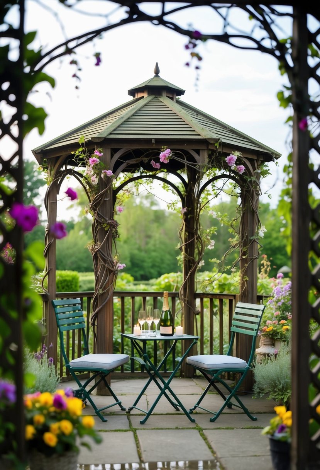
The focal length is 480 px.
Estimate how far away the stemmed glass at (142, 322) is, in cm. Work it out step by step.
Edges: (141, 310), (141, 334)
Physical size ≈ 24.3 cm
Size in pixels = 334 - 310 = 24 px
Depth = focal length * physical size / size in pixels = 480 * 24.3 / 24 = 486.0 cm
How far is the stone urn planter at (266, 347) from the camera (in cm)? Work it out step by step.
Edges: (261, 336), (260, 361)
Physical size ≈ 28.9 cm
Size in pixels = sqrt((261 - 260)^2 + (361 - 336)^2) = 25 px
Depth = focal length * physical size / size in pixels = 480 * 28.9 / 25 = 554.9 cm
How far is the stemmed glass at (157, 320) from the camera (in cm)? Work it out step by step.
Edges: (156, 309), (156, 335)
Physical size ≈ 25.5 cm
Size in pixels = 335 - 309 = 26 px
Depth = focal length * physical size / size in pixels = 480 * 25.5 / 26 = 470.8 cm
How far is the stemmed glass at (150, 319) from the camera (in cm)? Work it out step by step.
Edges: (149, 306), (149, 332)
Physical size ≈ 25.8 cm
Size in pixels = 332 - 306 = 26 px
Depth = focal length * physical size / size in pixels = 480 * 25.8 / 26 = 476.3 cm
